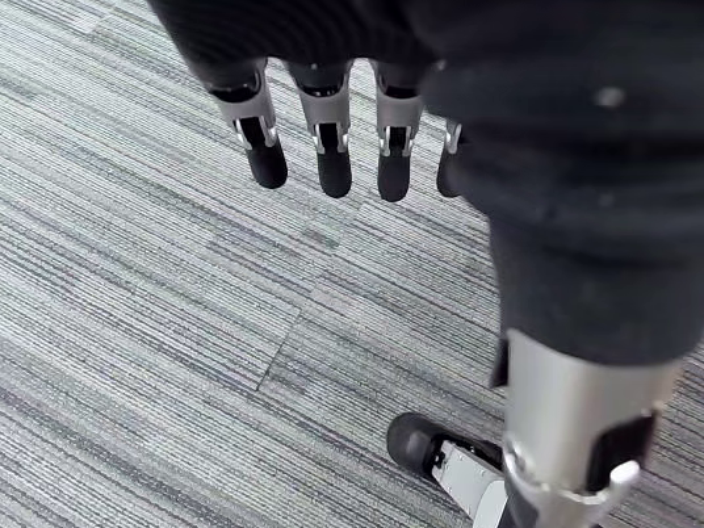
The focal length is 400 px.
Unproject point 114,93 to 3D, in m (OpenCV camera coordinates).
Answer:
(-0.321, -0.232, 0.570)

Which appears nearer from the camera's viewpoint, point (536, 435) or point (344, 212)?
point (536, 435)

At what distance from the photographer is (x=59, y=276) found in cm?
49.6

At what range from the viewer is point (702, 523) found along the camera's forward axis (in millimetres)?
405

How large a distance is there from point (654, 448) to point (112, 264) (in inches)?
26.04

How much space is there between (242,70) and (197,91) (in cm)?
55.0

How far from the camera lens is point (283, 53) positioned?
0.068m

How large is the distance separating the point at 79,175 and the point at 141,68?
0.573 feet

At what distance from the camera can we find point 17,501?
0.427 meters

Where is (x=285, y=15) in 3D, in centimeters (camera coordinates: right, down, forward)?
(-0.9, -3.6, 5.9)

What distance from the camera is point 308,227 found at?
514mm

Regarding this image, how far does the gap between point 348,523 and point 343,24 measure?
471mm

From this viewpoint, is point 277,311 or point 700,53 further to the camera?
point 277,311

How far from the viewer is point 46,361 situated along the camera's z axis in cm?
46.7

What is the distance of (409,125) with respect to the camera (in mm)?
140

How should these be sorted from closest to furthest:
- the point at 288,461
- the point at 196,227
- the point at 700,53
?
the point at 700,53, the point at 288,461, the point at 196,227

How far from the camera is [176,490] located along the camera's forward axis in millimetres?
431

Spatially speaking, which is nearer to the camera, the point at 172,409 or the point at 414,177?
the point at 172,409

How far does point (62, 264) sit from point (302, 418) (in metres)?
0.338

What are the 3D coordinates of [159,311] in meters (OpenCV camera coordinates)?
(-0.223, 0.056, 0.484)

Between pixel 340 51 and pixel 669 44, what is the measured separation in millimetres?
47

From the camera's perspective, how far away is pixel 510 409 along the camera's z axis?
0.071 meters

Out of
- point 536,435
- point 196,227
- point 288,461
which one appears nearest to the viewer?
point 536,435
